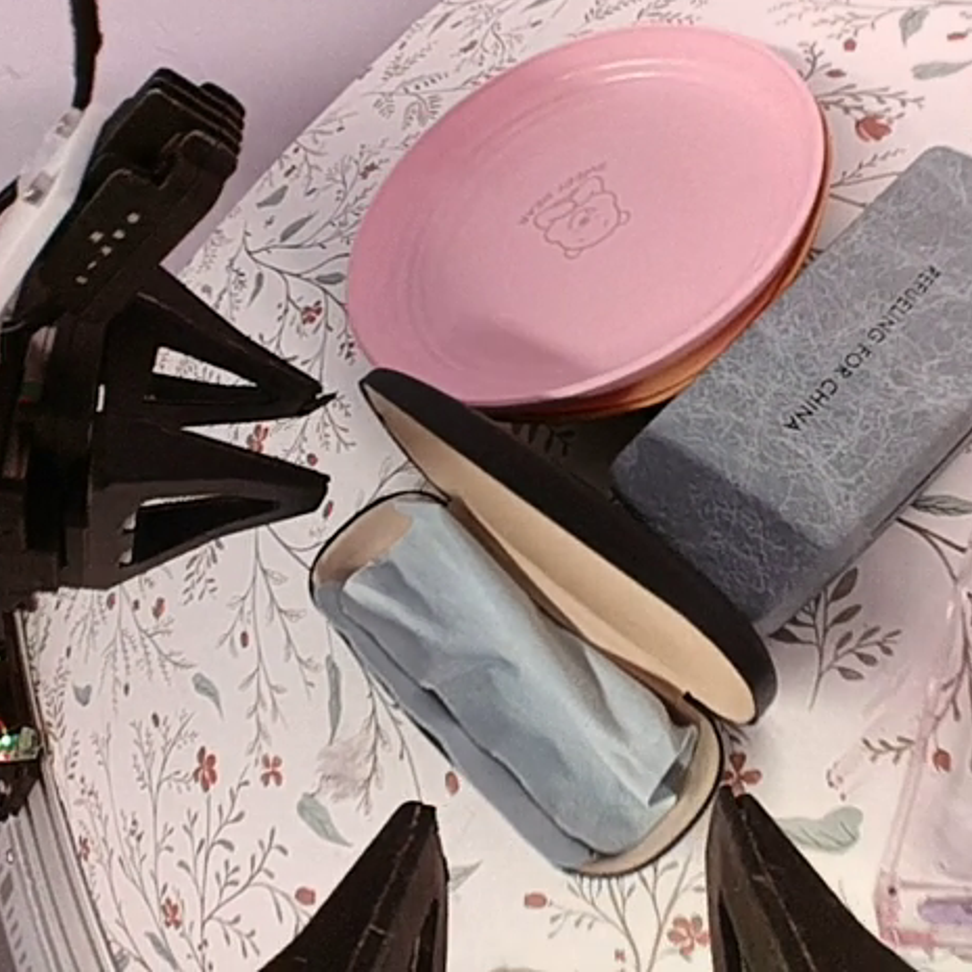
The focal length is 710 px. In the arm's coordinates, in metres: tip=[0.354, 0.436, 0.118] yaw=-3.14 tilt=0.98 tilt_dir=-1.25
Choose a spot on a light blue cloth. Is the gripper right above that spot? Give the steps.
Light blue cloth: pixel (550, 730)
Where the gripper would land: (740, 807)
Error right in the picture ≈ -0.052 m
Error up in the picture ≈ 0.026 m
Picture right, in the arm's axes = (cos(yaw), sin(yaw)) = (cos(-3.14), sin(-3.14)) = (-1.000, -0.002)
Picture up, in the arm's axes = (-sin(yaw), cos(yaw)) = (0.002, -1.000)
Move = error right · picture right + error up · picture up = -0.052 · (-1.000, -0.002) + 0.026 · (0.002, -1.000) = (0.052, -0.026) m
New position = tip + move = (0.354, 0.436) + (0.052, -0.026) = (0.406, 0.410) m
Length of the move = √(0.052² + (-0.026)²) = 0.058 m
Lined up (within 0.02 m)? 0.058 ≥ 0.02, so no
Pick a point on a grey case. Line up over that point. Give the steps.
Grey case: pixel (768, 475)
Where the gripper would land: (740, 807)
Error right in the picture ≈ 0.023 m
Error up in the picture ≈ 0.083 m
Picture right, in the arm's axes = (cos(yaw), sin(yaw)) = (cos(-3.14), sin(-3.14)) = (-1.000, -0.002)
Picture up, in the arm's axes = (-sin(yaw), cos(yaw)) = (0.002, -1.000)
Move = error right · picture right + error up · picture up = 0.023 · (-1.000, -0.002) + 0.083 · (0.002, -1.000) = (-0.023, -0.083) m
New position = tip + move = (0.354, 0.436) + (-0.023, -0.083) = (0.331, 0.353) m
Length of the move = √((-0.023)² + (-0.083)²) = 0.086 m
Lined up already (within 0.02 m)? 0.086 ≥ 0.02, so no
